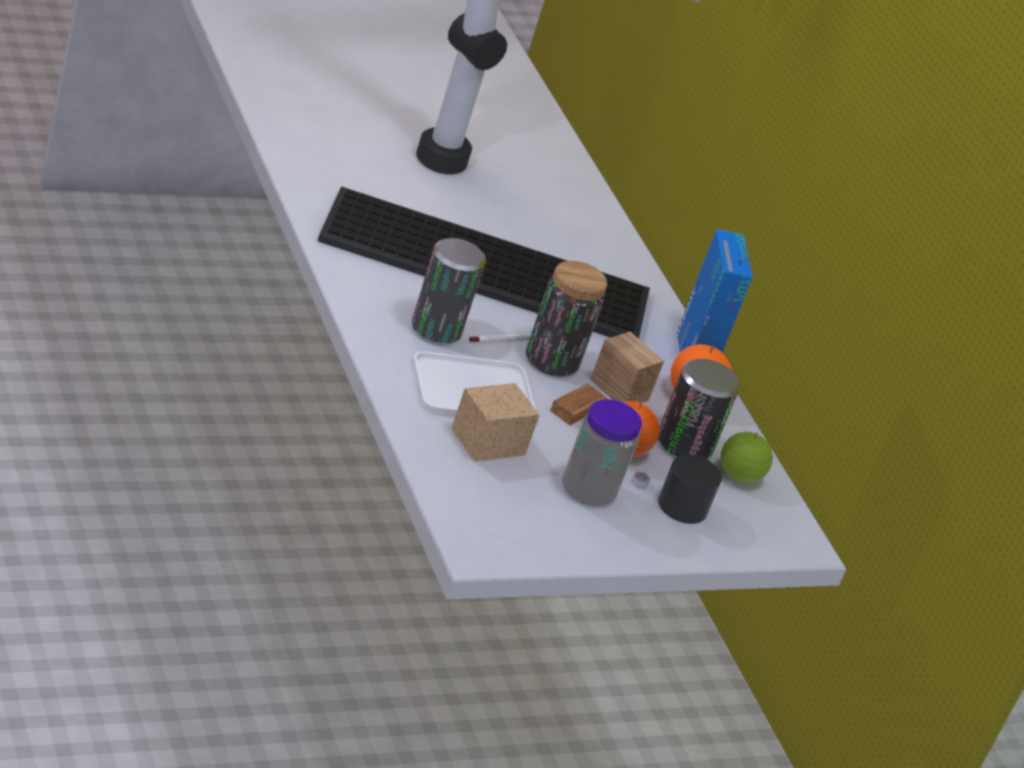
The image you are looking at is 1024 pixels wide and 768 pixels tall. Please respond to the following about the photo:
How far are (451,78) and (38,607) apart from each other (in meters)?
0.957

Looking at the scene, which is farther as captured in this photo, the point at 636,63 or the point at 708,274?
the point at 636,63

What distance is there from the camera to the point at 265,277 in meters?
4.303

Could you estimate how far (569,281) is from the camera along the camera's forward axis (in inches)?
118.19

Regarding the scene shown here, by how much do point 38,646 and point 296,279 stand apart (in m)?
1.085

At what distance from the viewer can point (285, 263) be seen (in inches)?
171.45

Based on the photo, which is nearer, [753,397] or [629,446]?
[629,446]

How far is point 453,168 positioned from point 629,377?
0.504 metres

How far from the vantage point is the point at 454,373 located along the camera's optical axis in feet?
9.887

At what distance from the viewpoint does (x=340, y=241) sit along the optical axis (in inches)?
124.44

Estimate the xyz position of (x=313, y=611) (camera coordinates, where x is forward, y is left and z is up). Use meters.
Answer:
(3.648, 0.295, -0.338)

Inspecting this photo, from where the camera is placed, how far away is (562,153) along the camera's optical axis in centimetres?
352.3

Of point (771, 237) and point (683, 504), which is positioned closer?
point (683, 504)

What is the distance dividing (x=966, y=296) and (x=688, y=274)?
764mm

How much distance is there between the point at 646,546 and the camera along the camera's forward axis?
2850 mm

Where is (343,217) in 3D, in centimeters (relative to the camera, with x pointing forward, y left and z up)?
(319.9, 22.0, 21.7)

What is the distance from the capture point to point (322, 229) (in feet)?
10.397
